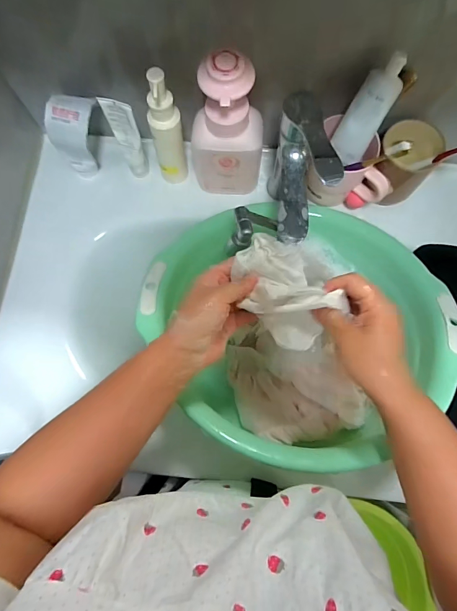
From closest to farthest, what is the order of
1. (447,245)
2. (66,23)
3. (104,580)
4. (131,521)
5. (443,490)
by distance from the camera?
(104,580)
(131,521)
(443,490)
(66,23)
(447,245)

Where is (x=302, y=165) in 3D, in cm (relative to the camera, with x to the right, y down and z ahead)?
(8.9, -16.8, 42.8)

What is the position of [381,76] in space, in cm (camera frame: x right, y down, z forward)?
(16.9, -25.4, 39.4)

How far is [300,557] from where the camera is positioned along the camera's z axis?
0.232 m

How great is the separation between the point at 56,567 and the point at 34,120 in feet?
1.981

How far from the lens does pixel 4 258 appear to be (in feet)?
1.688

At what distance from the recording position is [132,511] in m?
0.228

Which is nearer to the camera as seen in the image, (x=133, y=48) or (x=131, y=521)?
(x=131, y=521)

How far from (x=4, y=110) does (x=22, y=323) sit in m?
0.293

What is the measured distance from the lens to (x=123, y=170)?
1.855 feet

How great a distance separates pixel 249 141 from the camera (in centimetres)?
45.2

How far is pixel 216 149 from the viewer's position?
458 mm

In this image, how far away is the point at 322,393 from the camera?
45.3cm

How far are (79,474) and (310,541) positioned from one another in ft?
0.559

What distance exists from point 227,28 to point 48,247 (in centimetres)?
38.4

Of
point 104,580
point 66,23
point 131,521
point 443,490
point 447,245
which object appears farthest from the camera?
point 447,245

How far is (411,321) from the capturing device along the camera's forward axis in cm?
47.5

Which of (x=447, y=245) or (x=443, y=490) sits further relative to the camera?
(x=447, y=245)

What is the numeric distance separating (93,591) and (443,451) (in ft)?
0.819

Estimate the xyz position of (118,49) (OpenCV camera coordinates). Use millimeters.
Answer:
(-149, -346, 479)

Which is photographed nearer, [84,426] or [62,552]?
[62,552]

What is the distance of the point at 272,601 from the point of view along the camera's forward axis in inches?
8.42

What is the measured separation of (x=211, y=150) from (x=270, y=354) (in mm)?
278
